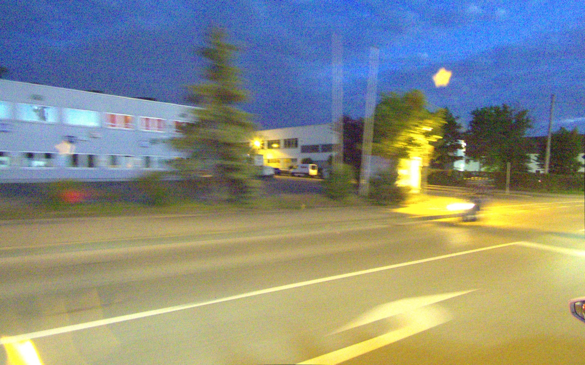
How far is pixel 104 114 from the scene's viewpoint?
76.7 ft

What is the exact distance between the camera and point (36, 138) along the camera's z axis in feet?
68.6

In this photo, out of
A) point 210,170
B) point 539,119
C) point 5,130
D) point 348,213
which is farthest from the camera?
point 539,119

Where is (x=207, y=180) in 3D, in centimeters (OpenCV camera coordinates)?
(-277, -12, 951)

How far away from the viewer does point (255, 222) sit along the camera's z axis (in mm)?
8824

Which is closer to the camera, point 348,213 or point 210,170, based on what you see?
point 210,170

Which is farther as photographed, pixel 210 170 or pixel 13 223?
pixel 210 170

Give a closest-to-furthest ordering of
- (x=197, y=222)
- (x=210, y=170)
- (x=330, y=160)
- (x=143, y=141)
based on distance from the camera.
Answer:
(x=197, y=222)
(x=210, y=170)
(x=143, y=141)
(x=330, y=160)

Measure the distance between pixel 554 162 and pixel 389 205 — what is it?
38441mm

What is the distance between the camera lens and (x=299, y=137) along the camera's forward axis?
62.8m

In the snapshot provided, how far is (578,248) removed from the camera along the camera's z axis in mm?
7143

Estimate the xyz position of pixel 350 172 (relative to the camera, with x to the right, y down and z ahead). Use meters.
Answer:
(2.50, -0.50, 13.37)

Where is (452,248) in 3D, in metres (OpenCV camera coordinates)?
(3.54, 1.39, 6.75)

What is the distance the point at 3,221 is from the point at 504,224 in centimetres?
1491

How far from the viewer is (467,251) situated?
6474mm

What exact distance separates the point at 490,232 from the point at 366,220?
12.0 ft

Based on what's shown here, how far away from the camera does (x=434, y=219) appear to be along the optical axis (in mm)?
11738

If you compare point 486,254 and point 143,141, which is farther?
point 143,141

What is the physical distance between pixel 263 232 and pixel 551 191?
134 ft

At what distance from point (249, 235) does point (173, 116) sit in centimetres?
2254

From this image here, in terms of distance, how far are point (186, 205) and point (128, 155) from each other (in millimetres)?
18227

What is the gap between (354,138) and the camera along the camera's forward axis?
2672cm

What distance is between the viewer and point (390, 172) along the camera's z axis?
49.0 ft
